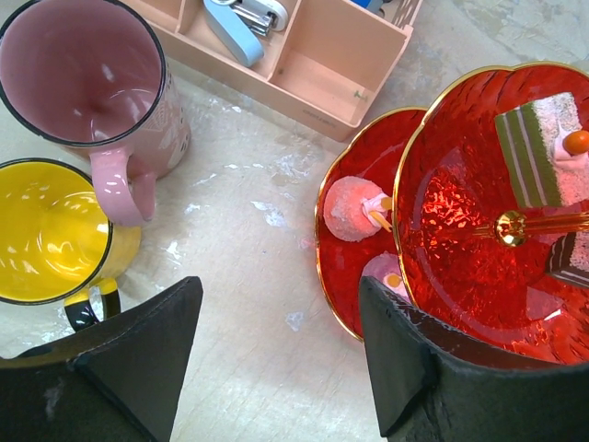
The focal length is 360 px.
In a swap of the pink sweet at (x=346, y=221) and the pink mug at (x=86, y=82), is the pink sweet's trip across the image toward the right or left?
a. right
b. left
b. left
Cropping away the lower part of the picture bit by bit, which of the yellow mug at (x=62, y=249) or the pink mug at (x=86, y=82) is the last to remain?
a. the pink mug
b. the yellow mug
a. the pink mug
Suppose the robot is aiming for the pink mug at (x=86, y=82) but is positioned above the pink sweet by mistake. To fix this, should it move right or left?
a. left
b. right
a. left
